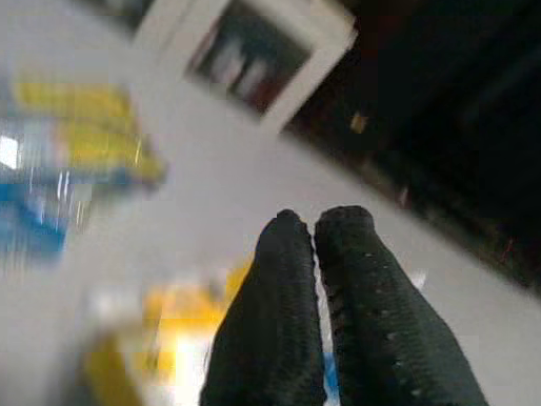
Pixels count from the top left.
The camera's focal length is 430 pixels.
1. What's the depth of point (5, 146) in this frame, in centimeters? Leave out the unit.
21.6
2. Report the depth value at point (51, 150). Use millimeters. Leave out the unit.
231
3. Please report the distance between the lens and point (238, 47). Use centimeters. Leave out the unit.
96.0
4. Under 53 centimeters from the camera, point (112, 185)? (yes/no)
yes
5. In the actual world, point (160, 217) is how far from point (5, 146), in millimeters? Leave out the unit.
117
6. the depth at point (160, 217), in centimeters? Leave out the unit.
31.2
